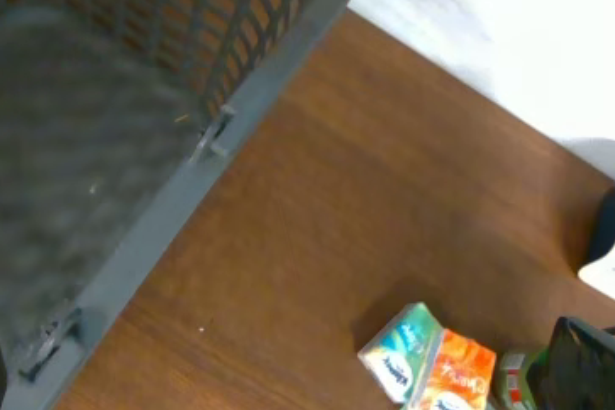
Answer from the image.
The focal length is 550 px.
What is the vertical displacement of the green snack packet near (392,356) from the gripper axis in the tool frame? In centimeters, please. Roughly is fine. Don't use digits. -> down: twenty-nine centimetres
In the approach direction, what's the distance between the fingertips and the green snack packet near (392,356)? In centimeters, please. Roughly is fine. Don't use digits. -> twenty-eight centimetres
